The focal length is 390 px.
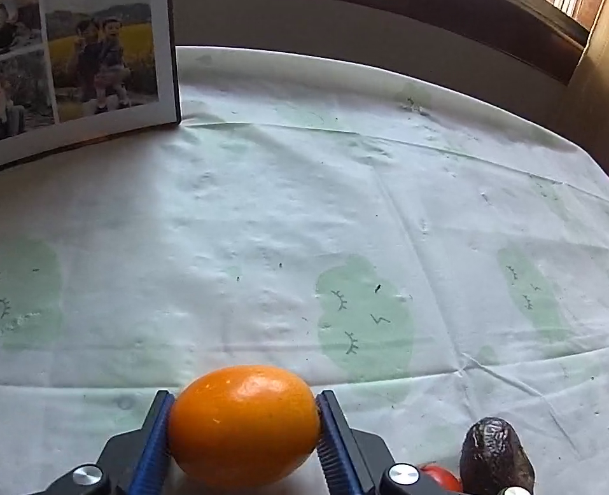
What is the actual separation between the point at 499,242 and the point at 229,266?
6.89 inches

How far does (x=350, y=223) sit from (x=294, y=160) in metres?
0.060

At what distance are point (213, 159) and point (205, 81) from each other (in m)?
0.118

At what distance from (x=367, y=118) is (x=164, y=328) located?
9.63 inches

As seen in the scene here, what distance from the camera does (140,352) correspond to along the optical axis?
130 mm

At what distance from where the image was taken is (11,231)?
0.156 m

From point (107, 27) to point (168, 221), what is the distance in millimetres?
138

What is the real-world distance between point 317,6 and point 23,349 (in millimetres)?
622

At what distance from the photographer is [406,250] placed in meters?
0.203

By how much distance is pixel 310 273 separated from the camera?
0.581 ft

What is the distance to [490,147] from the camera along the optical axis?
348 millimetres

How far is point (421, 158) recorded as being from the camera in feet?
0.933

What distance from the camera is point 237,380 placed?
0.100 meters

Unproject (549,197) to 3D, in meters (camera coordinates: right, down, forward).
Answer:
(0.232, -0.054, 0.315)

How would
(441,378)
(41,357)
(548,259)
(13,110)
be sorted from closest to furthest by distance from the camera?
(41,357)
(441,378)
(13,110)
(548,259)

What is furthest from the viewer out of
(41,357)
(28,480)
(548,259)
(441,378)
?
(548,259)

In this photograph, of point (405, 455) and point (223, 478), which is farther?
point (405, 455)

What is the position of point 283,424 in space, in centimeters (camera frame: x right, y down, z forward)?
(-0.5, 4.6, 9.4)

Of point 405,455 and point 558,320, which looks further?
point 558,320

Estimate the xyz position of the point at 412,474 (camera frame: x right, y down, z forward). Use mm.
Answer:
(26, 49, 74)

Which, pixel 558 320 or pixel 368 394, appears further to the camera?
pixel 558 320

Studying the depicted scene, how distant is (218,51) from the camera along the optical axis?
30.6 centimetres

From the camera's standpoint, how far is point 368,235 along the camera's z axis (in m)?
0.204
